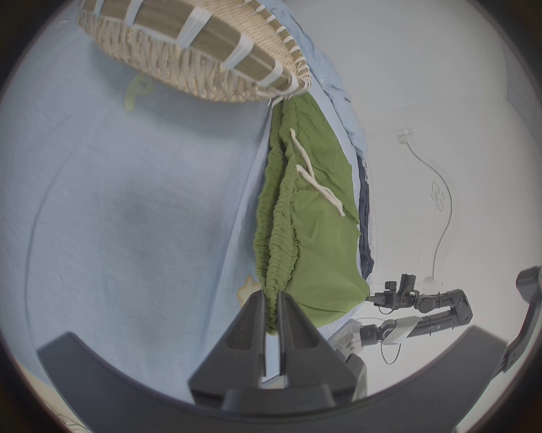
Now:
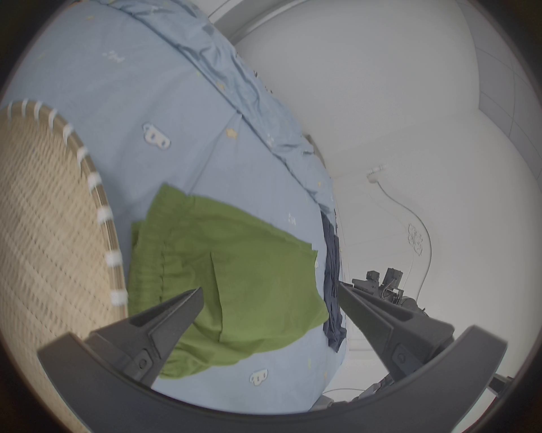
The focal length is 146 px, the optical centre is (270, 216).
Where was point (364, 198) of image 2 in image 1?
[394, 156]
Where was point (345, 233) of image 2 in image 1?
[374, 184]
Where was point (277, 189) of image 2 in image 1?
[328, 112]
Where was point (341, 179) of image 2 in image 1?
[373, 138]
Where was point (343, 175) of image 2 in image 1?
[375, 135]
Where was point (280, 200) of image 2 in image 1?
[331, 120]
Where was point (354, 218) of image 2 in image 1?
[383, 172]
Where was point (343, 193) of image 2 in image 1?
[374, 150]
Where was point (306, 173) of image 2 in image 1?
[346, 114]
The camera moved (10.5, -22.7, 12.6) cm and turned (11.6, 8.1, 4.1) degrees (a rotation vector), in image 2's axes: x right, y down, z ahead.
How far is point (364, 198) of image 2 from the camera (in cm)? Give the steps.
Match in image 1: (394, 156)
Lens distortion: too large to triangulate
Estimated depth ~ 109.2 cm
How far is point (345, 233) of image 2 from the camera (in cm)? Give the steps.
Match in image 1: (374, 184)
Lens distortion: too large to triangulate
Estimated depth ~ 108.0 cm
